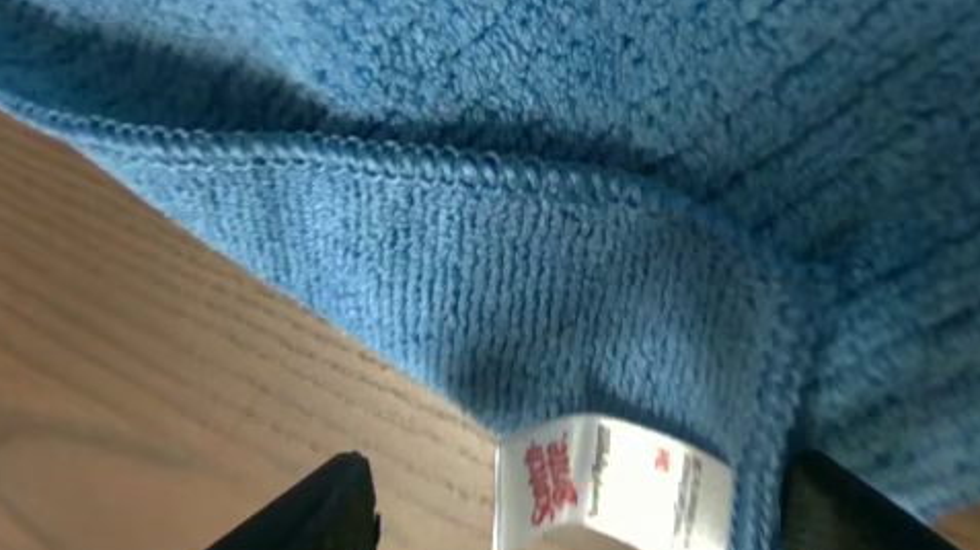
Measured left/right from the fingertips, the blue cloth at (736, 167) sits two centimetres right.
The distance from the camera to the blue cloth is nine centimetres.
